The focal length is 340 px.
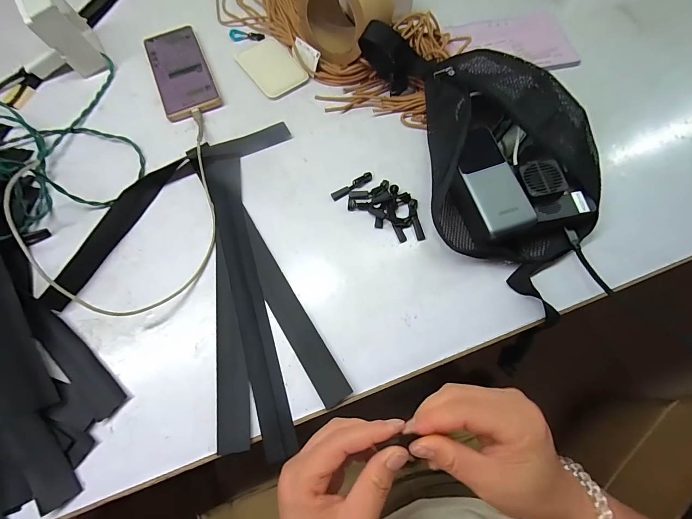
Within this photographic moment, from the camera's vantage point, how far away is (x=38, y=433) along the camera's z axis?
0.30 meters

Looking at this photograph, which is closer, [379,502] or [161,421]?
[379,502]

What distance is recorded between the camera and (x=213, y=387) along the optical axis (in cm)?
33.1

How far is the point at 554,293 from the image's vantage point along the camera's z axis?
370 mm

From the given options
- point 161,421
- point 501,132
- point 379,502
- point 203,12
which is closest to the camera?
point 379,502

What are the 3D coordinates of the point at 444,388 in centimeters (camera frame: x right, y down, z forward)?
(7.4, 9.7, 25.4)

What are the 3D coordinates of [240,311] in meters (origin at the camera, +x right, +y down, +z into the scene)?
(-0.112, 0.055, 0.360)

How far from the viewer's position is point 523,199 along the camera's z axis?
0.35 metres

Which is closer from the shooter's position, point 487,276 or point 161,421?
point 161,421

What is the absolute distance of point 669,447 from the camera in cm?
68.1

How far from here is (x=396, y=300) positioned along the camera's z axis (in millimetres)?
367

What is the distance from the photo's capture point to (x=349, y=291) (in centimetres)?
37.0

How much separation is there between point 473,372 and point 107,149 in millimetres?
599

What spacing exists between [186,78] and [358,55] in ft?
0.79

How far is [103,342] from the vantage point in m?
0.35

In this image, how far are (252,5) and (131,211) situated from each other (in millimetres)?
387

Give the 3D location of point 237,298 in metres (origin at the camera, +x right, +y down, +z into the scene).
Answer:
(-0.116, 0.042, 0.364)

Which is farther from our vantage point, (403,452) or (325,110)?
(325,110)

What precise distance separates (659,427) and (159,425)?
0.94m

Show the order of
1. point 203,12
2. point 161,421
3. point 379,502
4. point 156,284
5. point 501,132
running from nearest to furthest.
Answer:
point 379,502 < point 161,421 < point 156,284 < point 501,132 < point 203,12

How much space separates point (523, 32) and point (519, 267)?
1.201 feet

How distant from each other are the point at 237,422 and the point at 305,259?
0.575 ft

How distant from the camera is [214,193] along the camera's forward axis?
40.8 cm
